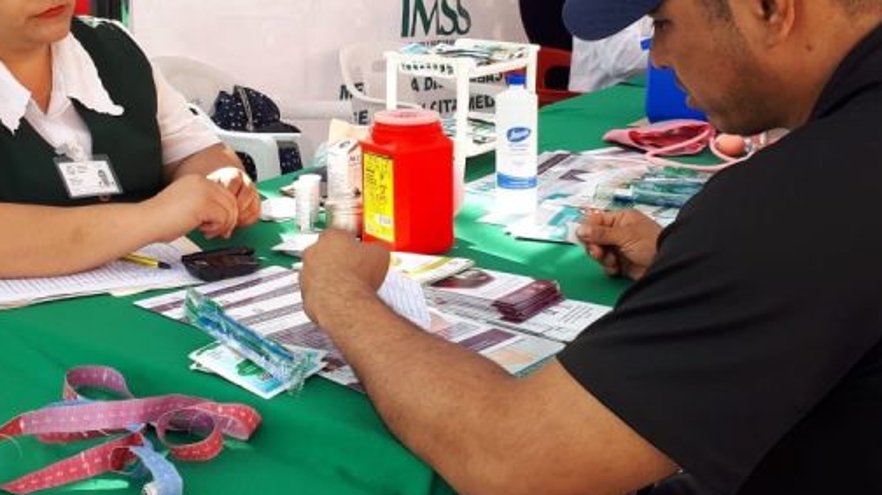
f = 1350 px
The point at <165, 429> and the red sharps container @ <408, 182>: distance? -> 47.0 cm
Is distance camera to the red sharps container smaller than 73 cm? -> Nope
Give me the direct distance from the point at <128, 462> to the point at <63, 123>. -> 67.0 cm
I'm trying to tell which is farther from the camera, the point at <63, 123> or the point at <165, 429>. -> The point at <63, 123>
